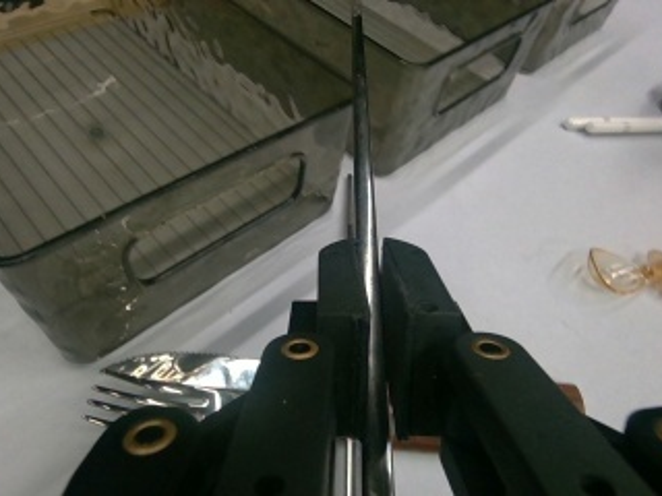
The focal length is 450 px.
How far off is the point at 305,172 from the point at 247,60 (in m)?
0.088

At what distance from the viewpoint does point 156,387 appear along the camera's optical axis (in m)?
0.185

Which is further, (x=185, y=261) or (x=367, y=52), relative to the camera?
(x=367, y=52)

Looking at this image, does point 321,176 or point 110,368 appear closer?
point 110,368

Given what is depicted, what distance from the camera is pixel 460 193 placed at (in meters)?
0.277

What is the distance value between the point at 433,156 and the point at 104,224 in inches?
8.38

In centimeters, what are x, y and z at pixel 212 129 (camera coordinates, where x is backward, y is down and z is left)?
(-27.8, -7.4, 7.4)

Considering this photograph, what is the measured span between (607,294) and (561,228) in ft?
0.153

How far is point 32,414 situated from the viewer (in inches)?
6.87

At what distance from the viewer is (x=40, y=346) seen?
7.48 inches

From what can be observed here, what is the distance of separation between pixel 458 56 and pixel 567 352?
0.160 m

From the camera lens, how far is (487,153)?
301 millimetres

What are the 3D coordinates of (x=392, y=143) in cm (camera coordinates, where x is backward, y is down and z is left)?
(-25.6, -5.9, -3.5)

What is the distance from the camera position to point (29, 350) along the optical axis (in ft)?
0.618

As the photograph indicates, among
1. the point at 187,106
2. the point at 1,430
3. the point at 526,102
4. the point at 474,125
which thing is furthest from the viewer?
the point at 526,102

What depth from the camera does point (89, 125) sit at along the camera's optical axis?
0.268 meters

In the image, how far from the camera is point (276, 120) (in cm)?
25.5
